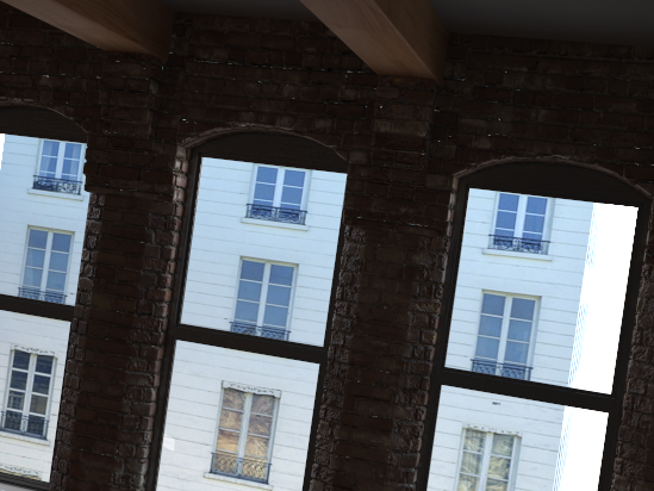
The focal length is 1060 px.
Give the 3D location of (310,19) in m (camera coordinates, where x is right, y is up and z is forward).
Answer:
(-0.09, 1.14, 5.34)

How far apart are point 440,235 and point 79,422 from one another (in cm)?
220

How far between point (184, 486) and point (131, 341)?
0.84 meters

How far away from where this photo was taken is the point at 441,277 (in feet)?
17.3

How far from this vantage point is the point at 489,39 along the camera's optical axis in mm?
5152

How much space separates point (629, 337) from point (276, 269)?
1.83m

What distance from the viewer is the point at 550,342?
17.2 ft

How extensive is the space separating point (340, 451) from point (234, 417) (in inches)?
26.2

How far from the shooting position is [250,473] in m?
5.59

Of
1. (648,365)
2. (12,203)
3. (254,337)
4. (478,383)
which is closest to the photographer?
(648,365)

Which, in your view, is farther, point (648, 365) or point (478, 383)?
point (478, 383)

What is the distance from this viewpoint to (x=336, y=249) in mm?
5547

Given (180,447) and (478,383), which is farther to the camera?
(180,447)

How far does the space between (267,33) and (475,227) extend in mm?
1455

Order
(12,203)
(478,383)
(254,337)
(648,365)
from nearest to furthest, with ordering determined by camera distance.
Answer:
(648,365) → (478,383) → (254,337) → (12,203)

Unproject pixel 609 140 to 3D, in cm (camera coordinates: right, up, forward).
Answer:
(132, 49, 499)

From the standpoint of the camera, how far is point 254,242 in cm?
567

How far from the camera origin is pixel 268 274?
5637 millimetres

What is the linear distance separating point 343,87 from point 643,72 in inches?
56.7

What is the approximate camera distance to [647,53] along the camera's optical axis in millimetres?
4960

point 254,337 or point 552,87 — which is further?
point 254,337

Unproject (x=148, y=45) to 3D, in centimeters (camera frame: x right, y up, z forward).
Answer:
(-90, 101, 533)

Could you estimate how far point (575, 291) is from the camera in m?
5.23
